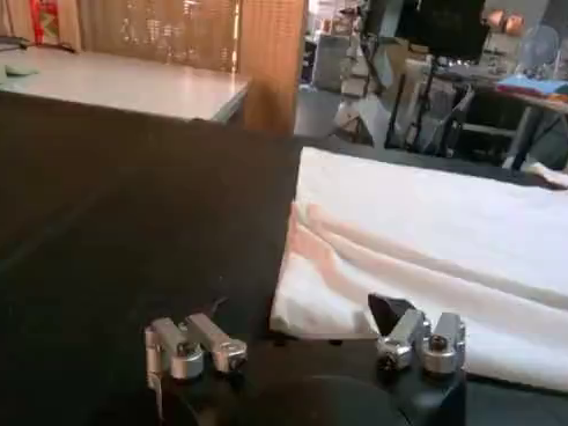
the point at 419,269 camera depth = 10.7 in
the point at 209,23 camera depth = 47.8 in
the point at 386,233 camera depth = 13.1 in
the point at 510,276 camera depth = 11.2 in
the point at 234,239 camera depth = 12.1 in
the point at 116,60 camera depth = 40.7 in
